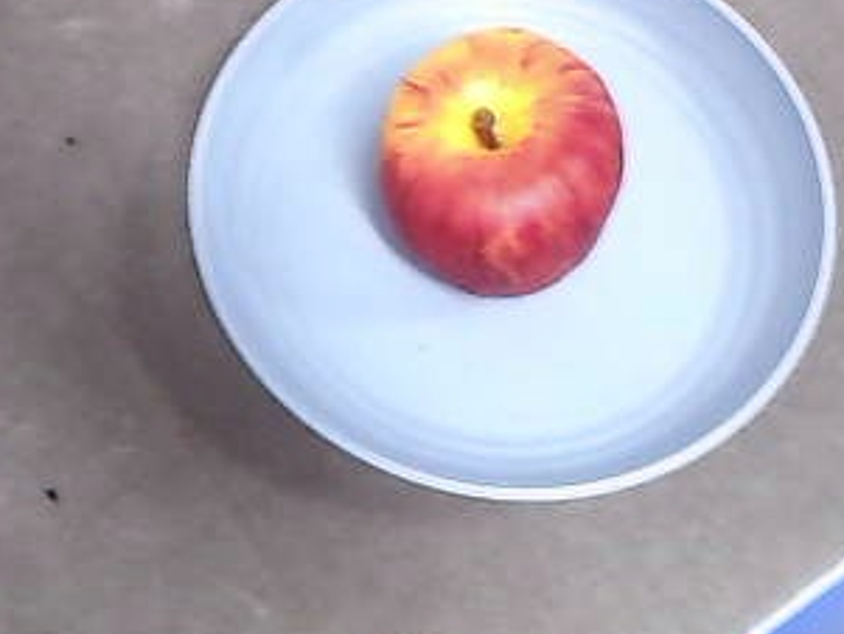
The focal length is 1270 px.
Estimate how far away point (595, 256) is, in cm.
41.2
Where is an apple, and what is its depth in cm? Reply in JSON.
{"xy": [500, 147], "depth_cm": 38.0}
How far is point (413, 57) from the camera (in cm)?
43.4
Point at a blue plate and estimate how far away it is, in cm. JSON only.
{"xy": [576, 388], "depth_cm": 39.6}
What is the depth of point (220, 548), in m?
0.380
